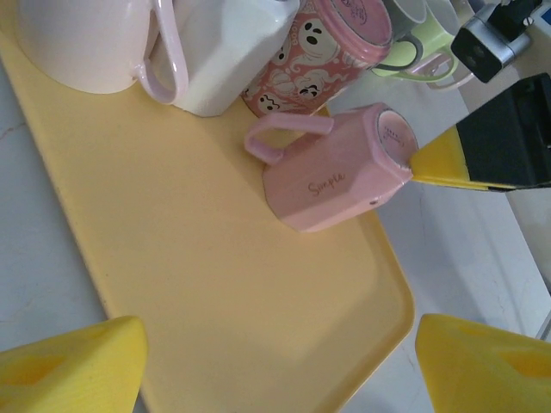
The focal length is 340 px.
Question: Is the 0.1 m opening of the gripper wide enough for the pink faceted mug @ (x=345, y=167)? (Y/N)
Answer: Y.

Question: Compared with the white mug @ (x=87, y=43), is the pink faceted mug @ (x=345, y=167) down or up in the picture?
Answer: down

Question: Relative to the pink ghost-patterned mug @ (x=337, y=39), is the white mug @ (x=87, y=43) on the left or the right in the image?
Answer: left

